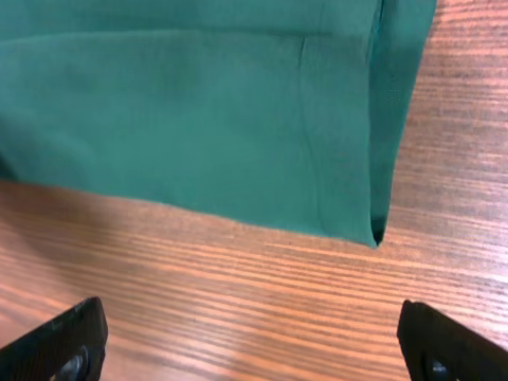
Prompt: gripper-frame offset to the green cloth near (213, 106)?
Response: 2.5 cm to the left, 3.6 cm up, 11.0 cm forward

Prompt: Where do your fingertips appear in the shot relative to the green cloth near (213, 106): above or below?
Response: Below

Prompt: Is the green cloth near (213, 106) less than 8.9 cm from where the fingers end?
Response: No

